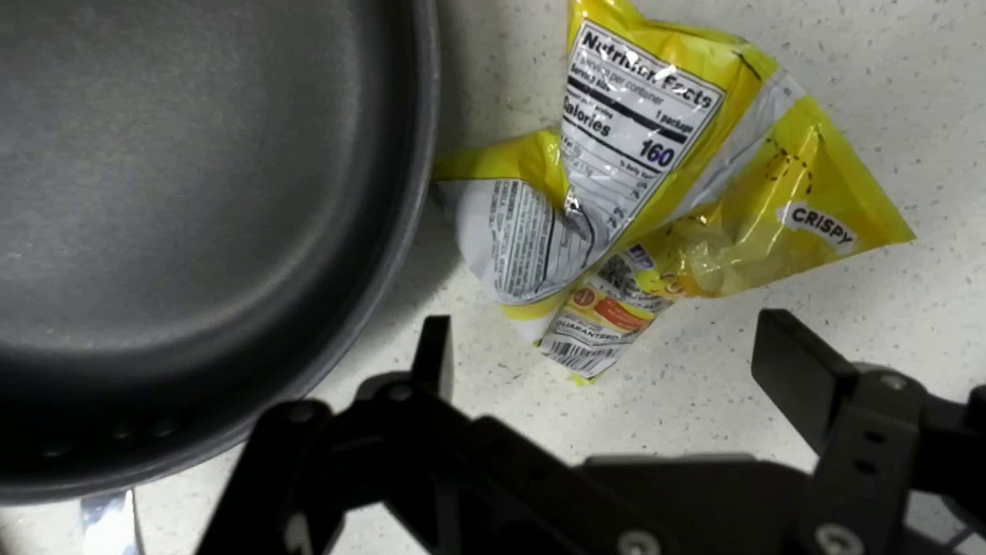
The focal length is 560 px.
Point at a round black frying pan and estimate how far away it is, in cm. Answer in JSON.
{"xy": [217, 122], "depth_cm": 21.4}
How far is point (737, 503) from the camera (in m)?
0.083
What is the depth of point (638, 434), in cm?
28.0
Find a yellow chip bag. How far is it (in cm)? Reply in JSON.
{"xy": [693, 191], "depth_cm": 16.8}
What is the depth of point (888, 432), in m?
0.089
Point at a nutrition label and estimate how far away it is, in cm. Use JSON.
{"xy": [642, 106], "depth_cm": 16.9}
